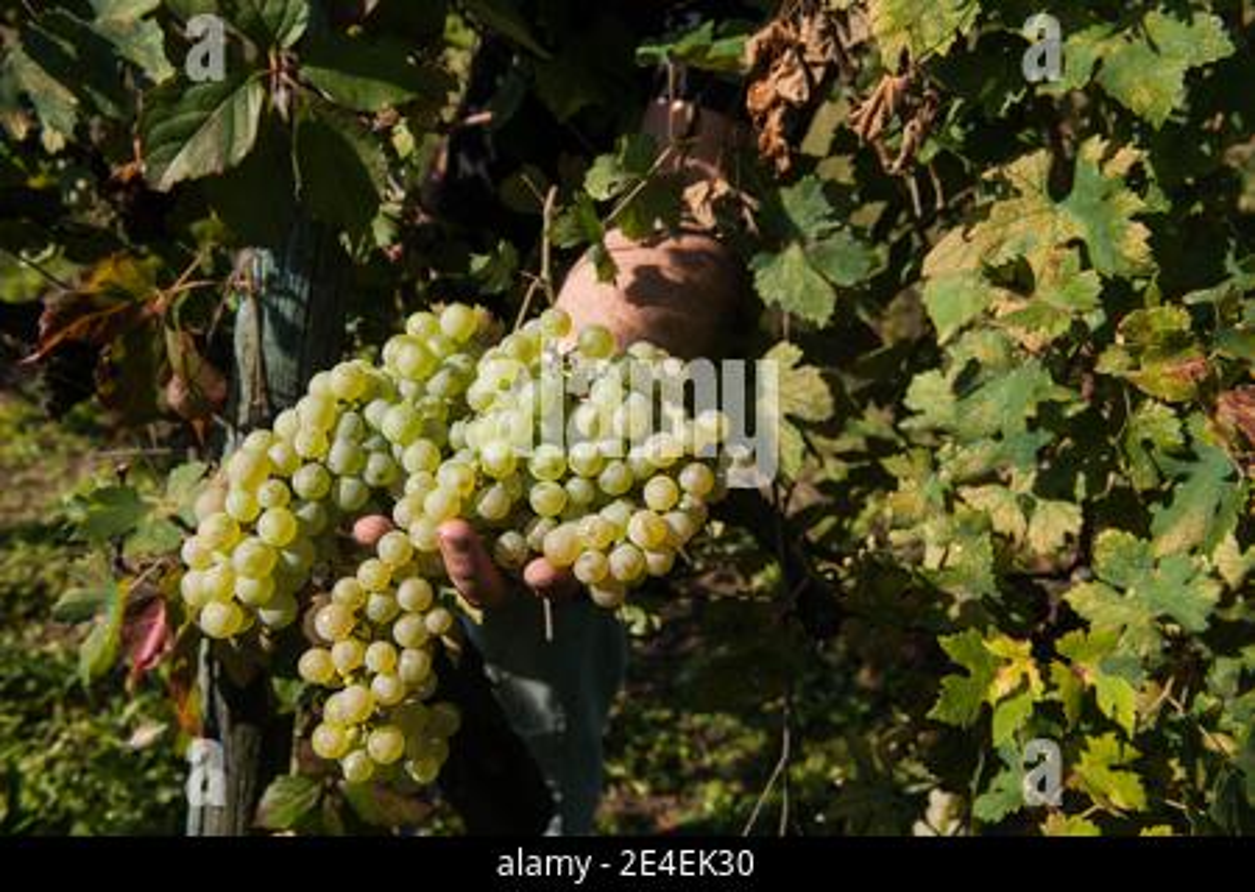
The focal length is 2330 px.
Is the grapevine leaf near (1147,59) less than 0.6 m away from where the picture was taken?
No
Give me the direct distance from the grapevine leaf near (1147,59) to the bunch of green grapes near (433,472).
About 0.42 m
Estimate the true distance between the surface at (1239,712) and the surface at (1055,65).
About 0.36 m
